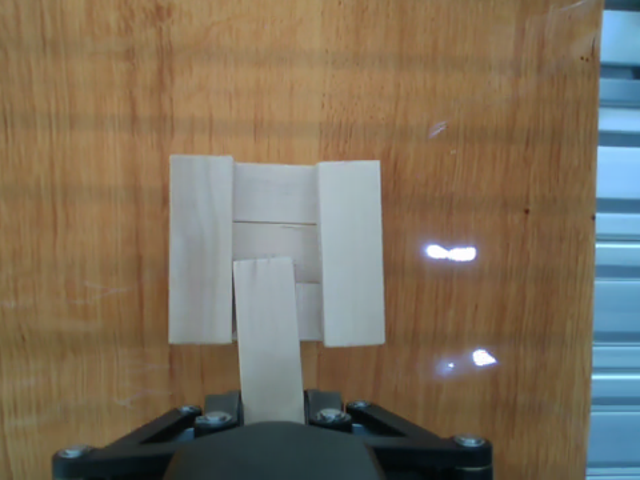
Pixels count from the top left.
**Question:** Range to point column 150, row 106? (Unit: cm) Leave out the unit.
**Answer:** 32.4

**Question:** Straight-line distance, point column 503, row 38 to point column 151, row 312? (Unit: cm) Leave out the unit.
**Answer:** 25.2

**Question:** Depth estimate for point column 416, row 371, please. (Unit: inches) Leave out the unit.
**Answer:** 13.9

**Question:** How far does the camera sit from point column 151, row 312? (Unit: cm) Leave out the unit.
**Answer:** 33.0

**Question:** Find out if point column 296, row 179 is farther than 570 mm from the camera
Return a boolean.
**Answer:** false

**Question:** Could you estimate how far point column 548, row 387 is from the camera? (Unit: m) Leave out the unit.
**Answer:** 0.364

